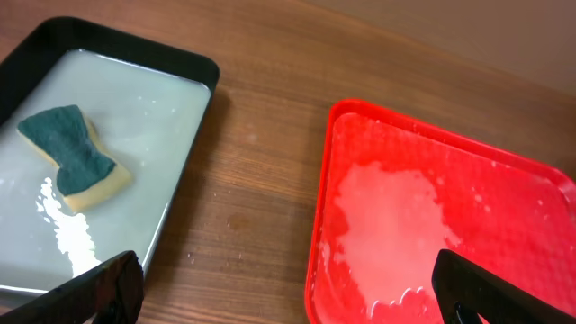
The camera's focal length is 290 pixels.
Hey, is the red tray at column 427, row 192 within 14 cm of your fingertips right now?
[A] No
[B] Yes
A
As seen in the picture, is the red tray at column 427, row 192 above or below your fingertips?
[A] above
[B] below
A
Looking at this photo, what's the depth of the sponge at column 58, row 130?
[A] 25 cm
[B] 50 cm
A
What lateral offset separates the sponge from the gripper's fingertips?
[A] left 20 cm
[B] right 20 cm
A
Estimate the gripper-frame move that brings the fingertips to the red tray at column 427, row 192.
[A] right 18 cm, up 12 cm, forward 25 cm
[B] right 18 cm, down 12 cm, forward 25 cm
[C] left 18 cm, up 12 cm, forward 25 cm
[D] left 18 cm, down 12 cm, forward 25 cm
B
